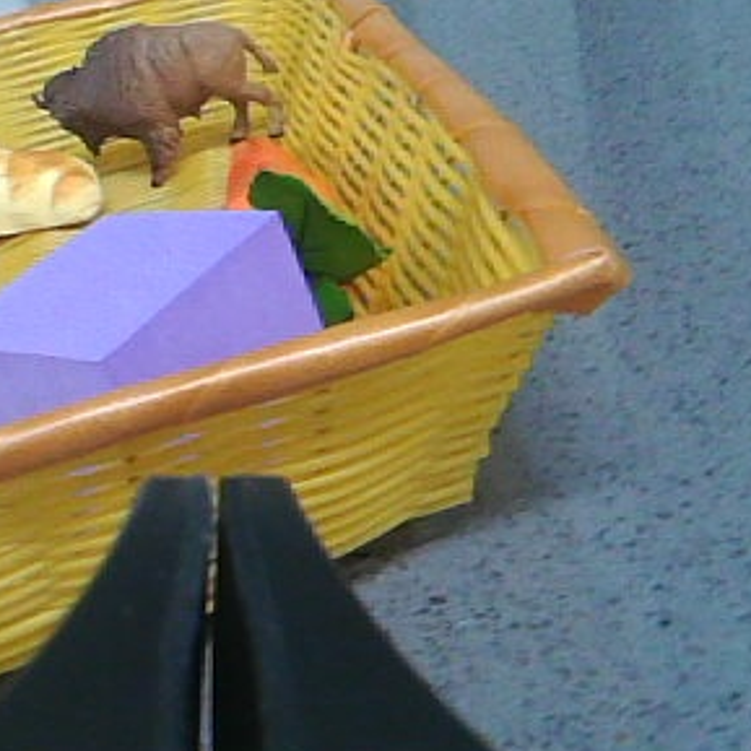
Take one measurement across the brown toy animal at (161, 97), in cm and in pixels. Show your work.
Actual size ≈ 8.3 cm
Edges: (75, 134), (268, 52)
Size in pixels = sqrt((268 - 75)^2 + (134 - 52)^2) = 210 px
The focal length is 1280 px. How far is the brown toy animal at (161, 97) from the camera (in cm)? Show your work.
Depth = focal length * actual size / size in pixels = 1280 * 8.3 / 210 = 50.6 cm
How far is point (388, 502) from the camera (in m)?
0.250
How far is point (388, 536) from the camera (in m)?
0.278
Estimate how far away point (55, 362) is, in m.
0.251
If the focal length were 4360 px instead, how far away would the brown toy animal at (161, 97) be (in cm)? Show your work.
Depth = focal length * actual size / size in pixels = 4360 * 8.3 / 210 = 172.3 cm
